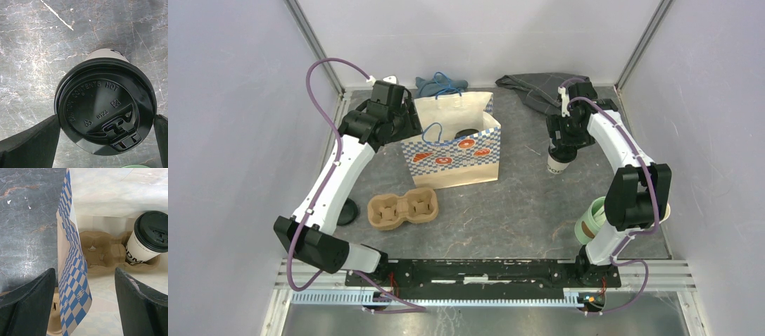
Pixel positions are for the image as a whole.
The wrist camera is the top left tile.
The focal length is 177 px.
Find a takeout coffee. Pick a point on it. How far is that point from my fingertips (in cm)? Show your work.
Where the fingertips would meet: at (106, 118), depth ≈ 15.0 cm
Takeout coffee: at (100, 102), depth ≈ 13.9 cm
Ahead = object depth - fingertip depth = 13.9 - 15.0 = -1.1 cm
Right of the fingertips ≈ -0.5 cm
Down from the fingertips ≈ -1.4 cm
Total distance = sqrt(ahead^2 + right^2 + down^2) = sqrt((-1.1)^2 + (-0.5)^2 + (-1.4)^2) = 1.8 cm
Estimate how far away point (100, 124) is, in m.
0.147
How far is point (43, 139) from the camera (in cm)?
10.9
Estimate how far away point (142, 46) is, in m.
0.236
